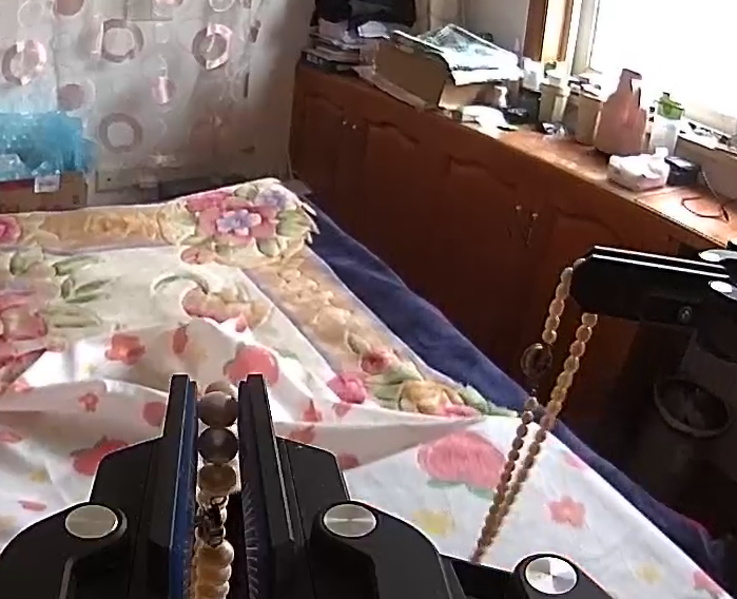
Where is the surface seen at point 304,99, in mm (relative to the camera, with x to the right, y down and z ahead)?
(-224, -734, 2310)

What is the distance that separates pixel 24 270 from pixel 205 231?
16.38 inches

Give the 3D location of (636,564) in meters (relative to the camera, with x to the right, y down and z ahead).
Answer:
(0.220, 0.208, 0.452)

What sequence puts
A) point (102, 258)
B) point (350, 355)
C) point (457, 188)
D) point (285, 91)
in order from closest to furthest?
point (350, 355) → point (102, 258) → point (457, 188) → point (285, 91)

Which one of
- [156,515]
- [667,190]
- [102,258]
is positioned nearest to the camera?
[156,515]

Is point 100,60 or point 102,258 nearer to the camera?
point 102,258

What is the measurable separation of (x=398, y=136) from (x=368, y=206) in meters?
0.275

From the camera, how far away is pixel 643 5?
1.758 metres

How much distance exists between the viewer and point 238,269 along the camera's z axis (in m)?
1.326

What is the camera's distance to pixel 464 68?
1746 millimetres

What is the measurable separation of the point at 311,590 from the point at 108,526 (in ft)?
0.091

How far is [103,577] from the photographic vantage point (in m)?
0.073

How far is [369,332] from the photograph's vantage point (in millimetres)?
1192

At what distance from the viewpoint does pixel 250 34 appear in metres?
2.098

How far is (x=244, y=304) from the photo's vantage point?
1211 mm

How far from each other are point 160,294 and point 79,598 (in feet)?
3.808

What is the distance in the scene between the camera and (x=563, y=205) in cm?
153.7

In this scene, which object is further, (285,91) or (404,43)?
(285,91)

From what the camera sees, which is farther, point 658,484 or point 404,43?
point 404,43

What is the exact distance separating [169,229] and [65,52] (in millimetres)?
898

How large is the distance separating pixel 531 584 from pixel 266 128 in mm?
2381

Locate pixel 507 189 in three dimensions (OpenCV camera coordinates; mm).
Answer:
(372, -278, 1666)

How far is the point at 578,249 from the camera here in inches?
60.06
